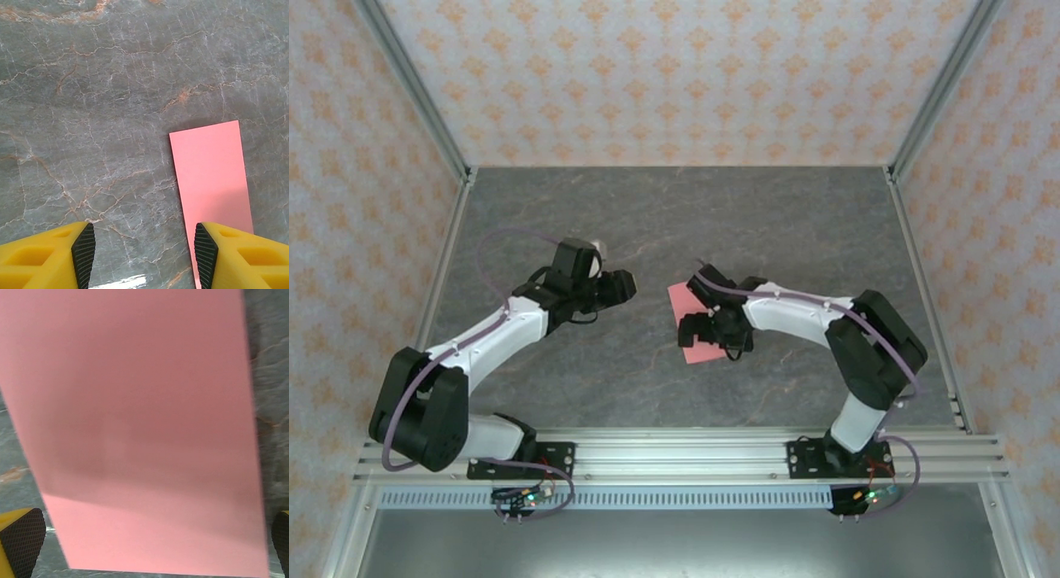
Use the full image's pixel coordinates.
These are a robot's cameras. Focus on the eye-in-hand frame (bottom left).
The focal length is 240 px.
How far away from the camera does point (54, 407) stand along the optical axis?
0.100 m

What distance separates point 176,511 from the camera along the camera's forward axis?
101 mm

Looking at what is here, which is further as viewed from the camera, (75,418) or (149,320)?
(75,418)

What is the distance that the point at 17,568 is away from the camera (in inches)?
3.19

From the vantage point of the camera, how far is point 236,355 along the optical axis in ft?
0.247

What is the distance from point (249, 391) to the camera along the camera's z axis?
78mm

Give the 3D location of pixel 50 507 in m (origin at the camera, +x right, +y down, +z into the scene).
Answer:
(-0.046, 0.037, 0.120)

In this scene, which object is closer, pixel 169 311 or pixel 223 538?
pixel 169 311

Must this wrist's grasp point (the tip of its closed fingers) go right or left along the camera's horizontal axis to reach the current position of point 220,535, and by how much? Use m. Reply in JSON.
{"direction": "right", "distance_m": 0.027}

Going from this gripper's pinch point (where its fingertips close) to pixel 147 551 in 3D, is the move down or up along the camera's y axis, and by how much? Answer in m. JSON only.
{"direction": "down", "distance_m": 0.022}

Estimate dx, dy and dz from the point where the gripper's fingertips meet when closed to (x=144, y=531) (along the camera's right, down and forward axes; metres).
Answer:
(-0.006, 0.011, 0.016)

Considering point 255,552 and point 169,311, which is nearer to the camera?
point 169,311

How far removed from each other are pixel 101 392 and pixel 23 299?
43 millimetres

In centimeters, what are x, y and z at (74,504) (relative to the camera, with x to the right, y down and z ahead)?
(-3.4, 3.4, 11.5)

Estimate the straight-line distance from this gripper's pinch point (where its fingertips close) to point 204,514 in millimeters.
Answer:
20

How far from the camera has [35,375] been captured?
97 millimetres

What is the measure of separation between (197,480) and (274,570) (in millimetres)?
54

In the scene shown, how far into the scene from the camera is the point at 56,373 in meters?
0.094

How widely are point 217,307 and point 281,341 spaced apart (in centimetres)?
2.3

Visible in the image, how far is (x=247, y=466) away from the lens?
0.087m

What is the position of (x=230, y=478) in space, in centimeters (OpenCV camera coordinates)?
(3.4, 1.7, 9.0)

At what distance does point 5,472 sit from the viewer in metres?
0.121

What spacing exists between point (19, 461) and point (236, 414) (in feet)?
0.330

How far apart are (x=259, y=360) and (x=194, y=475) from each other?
48 mm

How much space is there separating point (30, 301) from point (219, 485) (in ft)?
0.325
